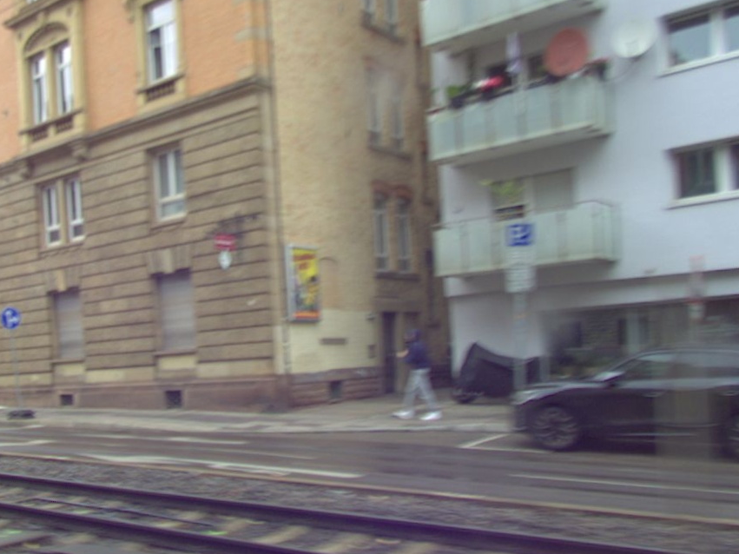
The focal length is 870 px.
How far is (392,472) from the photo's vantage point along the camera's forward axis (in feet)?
39.3

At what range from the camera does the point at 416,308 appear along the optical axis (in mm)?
26890

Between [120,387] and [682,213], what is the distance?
14.2 meters

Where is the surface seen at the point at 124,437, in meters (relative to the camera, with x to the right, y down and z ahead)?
(-5.49, 3.51, 18.88)

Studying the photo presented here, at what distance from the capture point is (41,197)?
25.7 metres

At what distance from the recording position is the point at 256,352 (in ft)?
68.7

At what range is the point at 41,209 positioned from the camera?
84.2 ft

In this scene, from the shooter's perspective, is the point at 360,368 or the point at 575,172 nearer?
the point at 575,172

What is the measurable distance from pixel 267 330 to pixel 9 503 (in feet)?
37.0

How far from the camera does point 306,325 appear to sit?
21.7 meters

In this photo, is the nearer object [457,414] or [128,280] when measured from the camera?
[457,414]

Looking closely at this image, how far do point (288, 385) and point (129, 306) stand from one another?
18.0 ft

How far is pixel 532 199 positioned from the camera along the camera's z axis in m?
21.8

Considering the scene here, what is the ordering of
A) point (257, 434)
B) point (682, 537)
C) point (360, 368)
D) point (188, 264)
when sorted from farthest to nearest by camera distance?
point (360, 368)
point (188, 264)
point (257, 434)
point (682, 537)

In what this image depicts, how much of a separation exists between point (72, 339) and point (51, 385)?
158cm

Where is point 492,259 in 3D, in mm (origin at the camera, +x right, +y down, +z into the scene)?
(2644, -362, 20673)

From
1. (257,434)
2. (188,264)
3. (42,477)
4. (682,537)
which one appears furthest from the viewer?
(188,264)

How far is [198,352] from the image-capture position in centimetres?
2214

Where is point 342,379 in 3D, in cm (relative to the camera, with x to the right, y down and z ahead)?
(-72, 261, 2311)

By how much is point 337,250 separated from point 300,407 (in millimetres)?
4465

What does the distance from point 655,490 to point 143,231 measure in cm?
1589

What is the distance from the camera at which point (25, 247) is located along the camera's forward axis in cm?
2577
